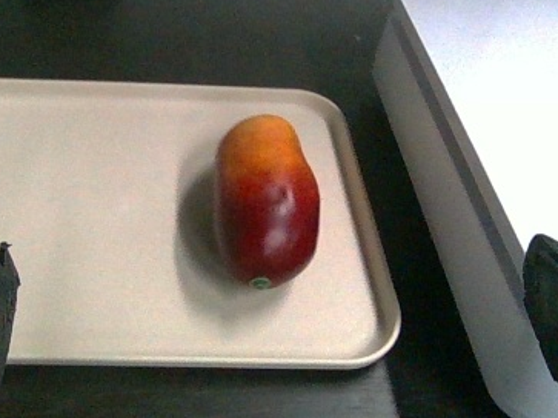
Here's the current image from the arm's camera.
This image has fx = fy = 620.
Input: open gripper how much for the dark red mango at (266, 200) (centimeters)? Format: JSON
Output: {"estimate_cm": 5.6}
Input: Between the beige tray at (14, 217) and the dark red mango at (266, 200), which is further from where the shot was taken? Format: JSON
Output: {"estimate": "beige tray"}
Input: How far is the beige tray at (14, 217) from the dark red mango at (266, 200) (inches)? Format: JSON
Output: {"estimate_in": 6.2}
